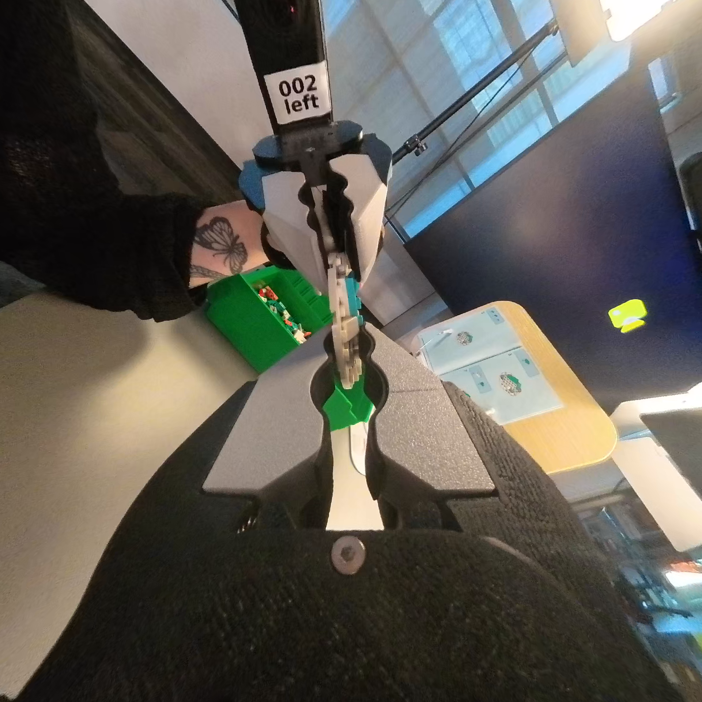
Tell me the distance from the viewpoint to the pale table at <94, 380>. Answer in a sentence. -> Relative to the camera, the pale table at <94, 380> sits at a depth of 29.0 centimeters.
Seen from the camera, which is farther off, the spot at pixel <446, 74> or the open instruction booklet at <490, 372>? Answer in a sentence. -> Comparing the spot at pixel <446, 74> with the open instruction booklet at <490, 372>, the object at greater depth is the spot at pixel <446, 74>.
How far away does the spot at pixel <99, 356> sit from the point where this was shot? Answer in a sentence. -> The spot at pixel <99, 356> lies at roughly 30.4 centimeters from the camera.
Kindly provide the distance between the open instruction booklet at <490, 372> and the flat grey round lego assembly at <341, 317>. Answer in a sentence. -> The direct distance between the open instruction booklet at <490, 372> and the flat grey round lego assembly at <341, 317> works out to 49.7 centimeters.
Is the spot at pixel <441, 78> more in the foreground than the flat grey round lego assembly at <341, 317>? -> no
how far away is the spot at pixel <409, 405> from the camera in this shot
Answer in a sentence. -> Relative to the camera, the spot at pixel <409, 405> sits at a depth of 8.6 centimeters.
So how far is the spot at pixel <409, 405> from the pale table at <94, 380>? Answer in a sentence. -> The estimated distance from the pale table at <94, 380> to the spot at pixel <409, 405> is 33.8 centimeters.
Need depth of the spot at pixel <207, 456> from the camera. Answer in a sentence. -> The distance between the camera and the spot at pixel <207, 456> comes out to 7.2 centimeters.
